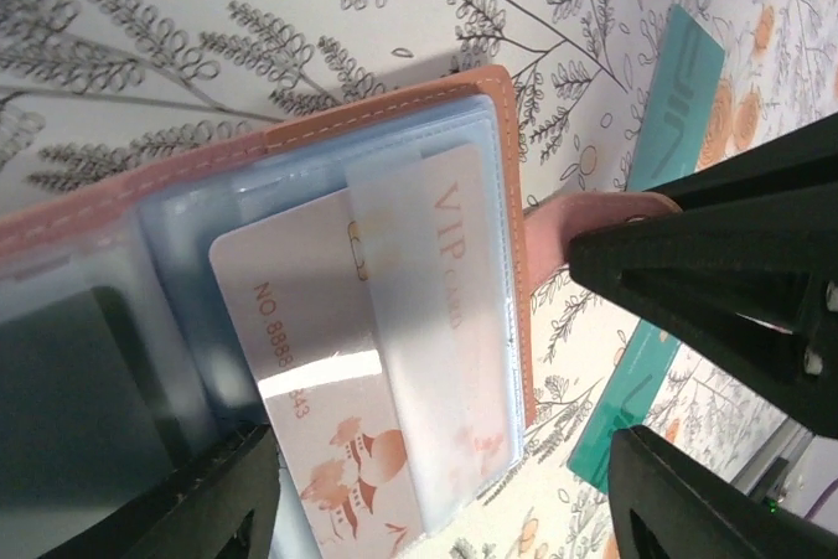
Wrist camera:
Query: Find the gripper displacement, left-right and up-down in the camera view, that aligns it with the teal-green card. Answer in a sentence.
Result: Relative to where the gripper currently aims, the teal-green card lies 8.8 centimetres to the right and 5.4 centimetres up.
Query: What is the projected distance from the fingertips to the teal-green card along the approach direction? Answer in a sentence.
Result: Only counting the approach direction, the teal-green card is forward of the fingertip plane by 13.2 centimetres.
